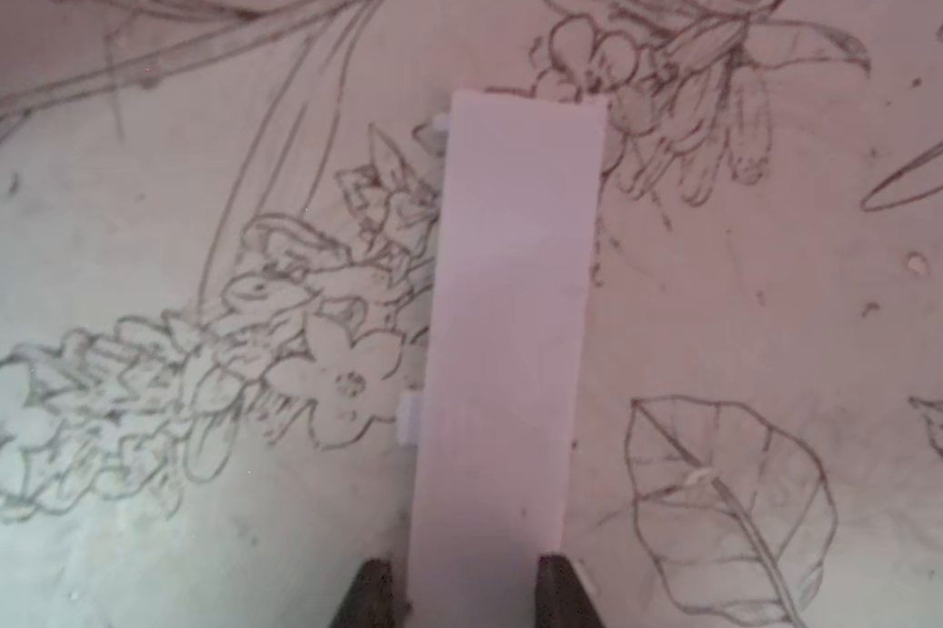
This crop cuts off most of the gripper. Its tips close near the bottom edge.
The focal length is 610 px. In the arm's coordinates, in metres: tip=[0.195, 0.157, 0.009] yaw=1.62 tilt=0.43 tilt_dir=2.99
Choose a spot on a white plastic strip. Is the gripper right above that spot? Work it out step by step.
White plastic strip: at (525, 150)
Going straight down, the gripper lands at: (468, 590)
Gap right in the image ≈ 0.008 m
Gap up in the image ≈ 0.065 m
Image right, in the arm's axes = (cos(yaw), sin(yaw)) = (cos(1.62), sin(1.62)) = (-0.049, 0.999)
Image up, in the arm's axes = (-sin(yaw), cos(yaw)) = (-0.999, -0.049)
Move = gap right × image right + gap up × image up = 0.008 × (-0.049, 0.999) + 0.065 × (-0.999, -0.049) = (-0.065, 0.005) m
New position = tip + move = (0.195, 0.157) + (-0.065, 0.005) = (0.130, 0.162) m
Distance to move = √((-0.065)² + 0.005²) = 0.065 m
Lined up (within 0.02 m)? 0.065 ≥ 0.02, so no
